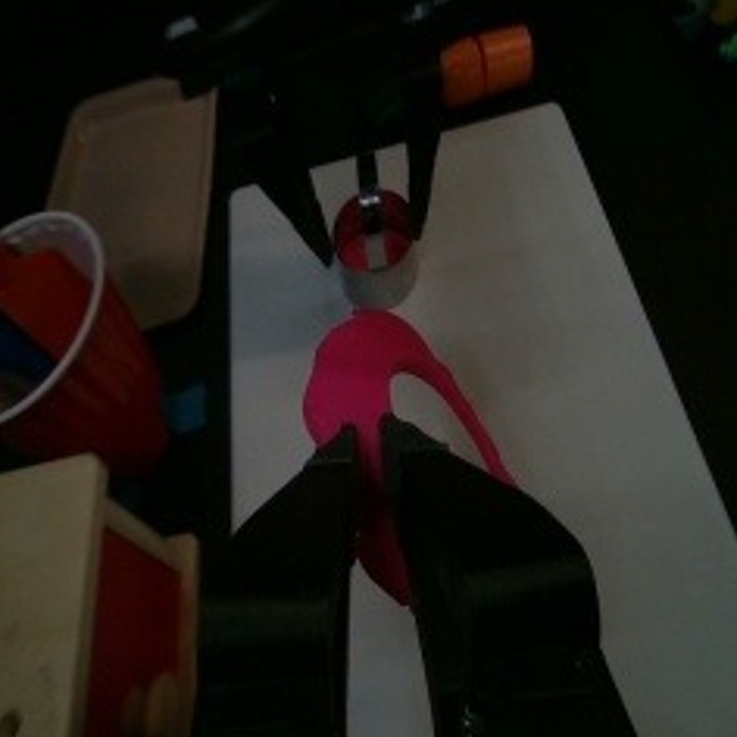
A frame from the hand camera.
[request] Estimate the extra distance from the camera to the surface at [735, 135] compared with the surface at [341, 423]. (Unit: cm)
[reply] 19.4
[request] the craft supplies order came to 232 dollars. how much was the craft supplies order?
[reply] the craft supplies order was 232 dollars.
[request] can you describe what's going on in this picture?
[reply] a black gripper reaches over a flat pink piece of soft-looking material on a white board, and another black gripper is at a round metal ring further back. a red cup, a wooden box and a tan board or tray sit off to the left. the whole scene is quite dark.
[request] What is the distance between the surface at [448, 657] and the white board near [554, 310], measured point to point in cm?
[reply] 23.4
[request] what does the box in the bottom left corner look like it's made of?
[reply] it looks like it's made mostly of light wood, with a red panel on the side.
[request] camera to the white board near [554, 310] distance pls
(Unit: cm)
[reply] 30.4
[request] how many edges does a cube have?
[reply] twelve edges
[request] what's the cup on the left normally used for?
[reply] holding drinks
